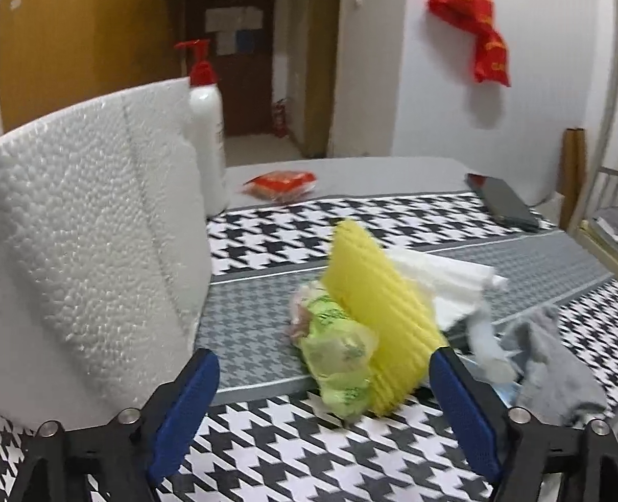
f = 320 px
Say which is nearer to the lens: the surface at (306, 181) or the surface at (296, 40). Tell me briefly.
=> It looks like the surface at (306, 181) is nearer.
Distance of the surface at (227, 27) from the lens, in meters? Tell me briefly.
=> About 2.86 m.
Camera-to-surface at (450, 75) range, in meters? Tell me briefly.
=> Estimated at 1.18 m.
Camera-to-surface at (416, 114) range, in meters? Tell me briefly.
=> Somewhere near 1.27 m.
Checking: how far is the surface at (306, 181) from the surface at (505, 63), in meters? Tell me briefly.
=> approx 1.41 m
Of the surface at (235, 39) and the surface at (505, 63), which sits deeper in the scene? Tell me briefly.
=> Farther: the surface at (235, 39)
